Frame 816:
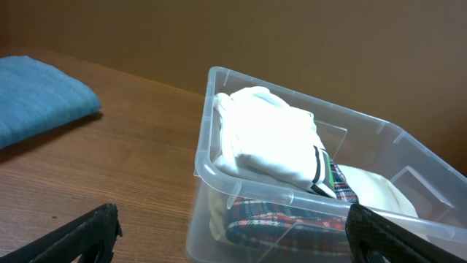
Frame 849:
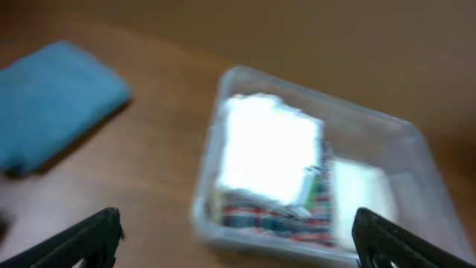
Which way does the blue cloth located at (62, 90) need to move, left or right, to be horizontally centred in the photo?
Right.
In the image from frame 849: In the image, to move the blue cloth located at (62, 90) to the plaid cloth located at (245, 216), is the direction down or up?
Down.
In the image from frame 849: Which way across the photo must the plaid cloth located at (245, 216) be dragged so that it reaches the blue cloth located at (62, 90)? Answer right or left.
Left.
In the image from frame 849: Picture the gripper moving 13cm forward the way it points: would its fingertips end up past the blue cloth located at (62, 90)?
No.
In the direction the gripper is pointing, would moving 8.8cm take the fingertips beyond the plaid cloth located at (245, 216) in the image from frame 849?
No.
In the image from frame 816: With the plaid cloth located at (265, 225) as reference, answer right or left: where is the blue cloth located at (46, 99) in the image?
Left.
